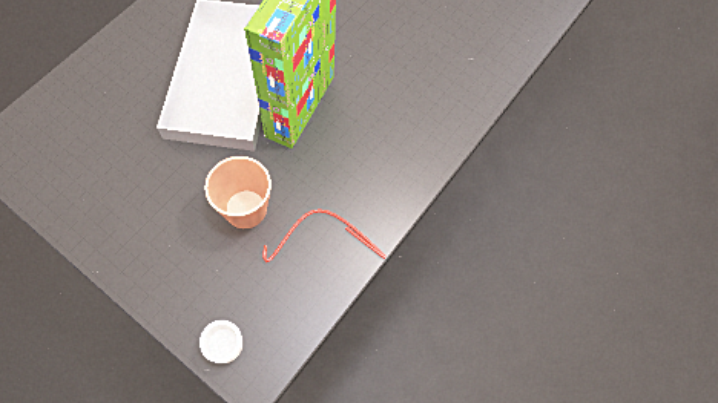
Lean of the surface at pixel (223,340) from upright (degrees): 89 deg
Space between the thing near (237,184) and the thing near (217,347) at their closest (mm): 124 mm
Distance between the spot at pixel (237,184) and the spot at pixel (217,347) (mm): 214 mm
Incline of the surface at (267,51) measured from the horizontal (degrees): 90 deg
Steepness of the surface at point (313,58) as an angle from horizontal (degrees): 90 deg
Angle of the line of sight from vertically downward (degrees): 24 deg
